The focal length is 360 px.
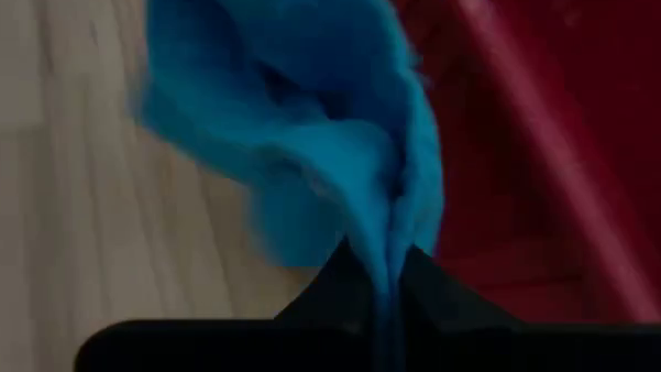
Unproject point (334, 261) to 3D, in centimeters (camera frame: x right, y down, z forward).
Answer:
(0.1, 1.8, 8.3)

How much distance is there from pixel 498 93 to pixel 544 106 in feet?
0.081

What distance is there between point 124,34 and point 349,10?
368mm

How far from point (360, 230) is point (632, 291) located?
15.3cm

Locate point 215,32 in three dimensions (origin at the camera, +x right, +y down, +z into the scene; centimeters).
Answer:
(-3.9, -5.2, 12.1)

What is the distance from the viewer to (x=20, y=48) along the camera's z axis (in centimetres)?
33.4

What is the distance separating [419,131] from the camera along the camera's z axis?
10.0 centimetres

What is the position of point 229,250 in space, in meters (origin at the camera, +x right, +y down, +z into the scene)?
(-0.096, 0.061, 0.339)

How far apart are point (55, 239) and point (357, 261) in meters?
0.317

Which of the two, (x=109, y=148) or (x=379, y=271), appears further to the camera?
(x=109, y=148)

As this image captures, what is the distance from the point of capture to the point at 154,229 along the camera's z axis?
12.70 inches

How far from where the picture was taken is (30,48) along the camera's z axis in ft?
1.106

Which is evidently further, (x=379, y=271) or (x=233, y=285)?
(x=233, y=285)

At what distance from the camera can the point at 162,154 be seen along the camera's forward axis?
346 millimetres

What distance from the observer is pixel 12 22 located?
1.115 feet

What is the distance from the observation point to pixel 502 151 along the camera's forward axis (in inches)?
7.35

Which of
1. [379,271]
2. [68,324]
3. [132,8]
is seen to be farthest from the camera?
[132,8]

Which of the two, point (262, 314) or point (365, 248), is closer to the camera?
point (365, 248)

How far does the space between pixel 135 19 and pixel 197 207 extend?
0.223m

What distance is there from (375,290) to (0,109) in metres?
0.390

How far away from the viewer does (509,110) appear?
0.570ft

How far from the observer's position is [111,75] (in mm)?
355

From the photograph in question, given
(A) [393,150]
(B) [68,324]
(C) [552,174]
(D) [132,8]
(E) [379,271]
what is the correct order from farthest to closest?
(D) [132,8]
(B) [68,324]
(C) [552,174]
(A) [393,150]
(E) [379,271]
